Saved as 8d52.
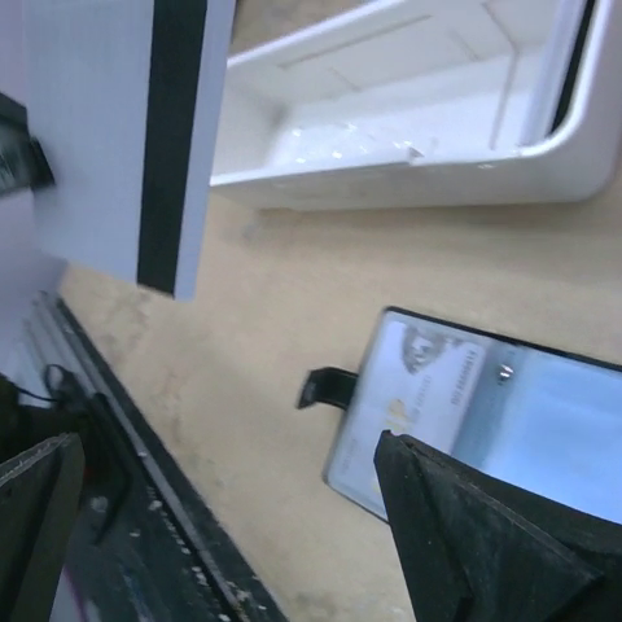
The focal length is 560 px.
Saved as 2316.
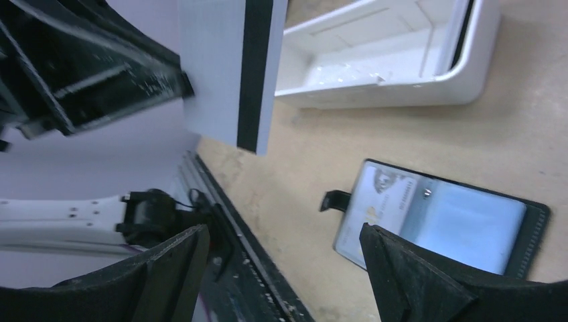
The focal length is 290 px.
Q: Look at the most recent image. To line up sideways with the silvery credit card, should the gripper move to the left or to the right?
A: right
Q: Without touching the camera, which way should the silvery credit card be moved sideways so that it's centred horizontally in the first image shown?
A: left
